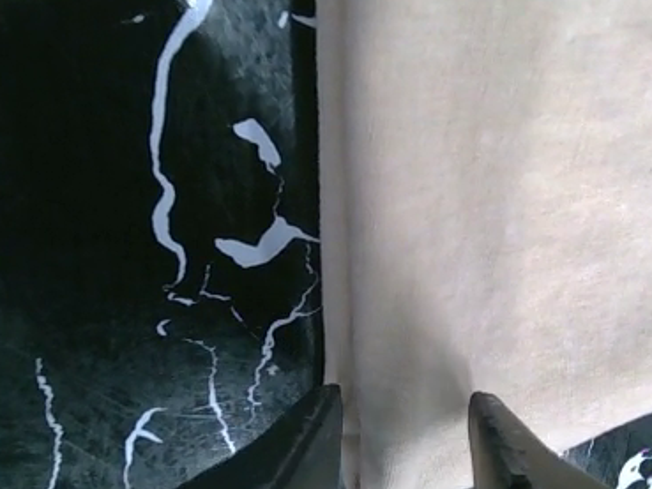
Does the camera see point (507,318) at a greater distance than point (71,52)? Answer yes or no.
yes
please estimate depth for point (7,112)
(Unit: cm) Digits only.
11.6
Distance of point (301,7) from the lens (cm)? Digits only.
12.5
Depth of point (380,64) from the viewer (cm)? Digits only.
12.0
